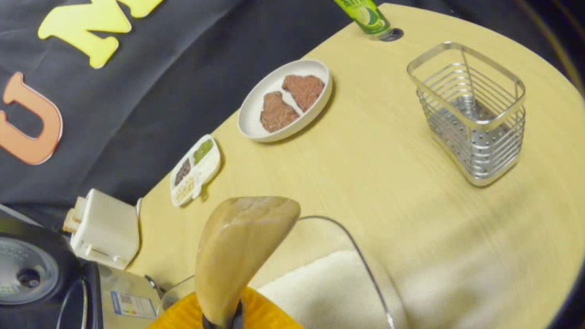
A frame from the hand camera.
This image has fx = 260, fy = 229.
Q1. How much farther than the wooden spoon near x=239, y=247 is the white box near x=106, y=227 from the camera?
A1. ~35.2 centimeters

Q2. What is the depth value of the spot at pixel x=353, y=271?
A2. ~22.7 centimeters

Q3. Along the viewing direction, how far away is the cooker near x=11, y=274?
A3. ~15.1 centimeters

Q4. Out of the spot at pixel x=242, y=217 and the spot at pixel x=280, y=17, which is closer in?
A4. the spot at pixel x=242, y=217

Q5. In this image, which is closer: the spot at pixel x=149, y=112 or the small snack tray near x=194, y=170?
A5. the small snack tray near x=194, y=170

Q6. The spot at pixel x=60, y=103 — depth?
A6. ~47.9 centimeters

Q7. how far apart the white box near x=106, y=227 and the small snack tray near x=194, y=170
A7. ~26.0 centimeters

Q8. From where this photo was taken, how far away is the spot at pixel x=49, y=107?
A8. ~46.6 centimeters

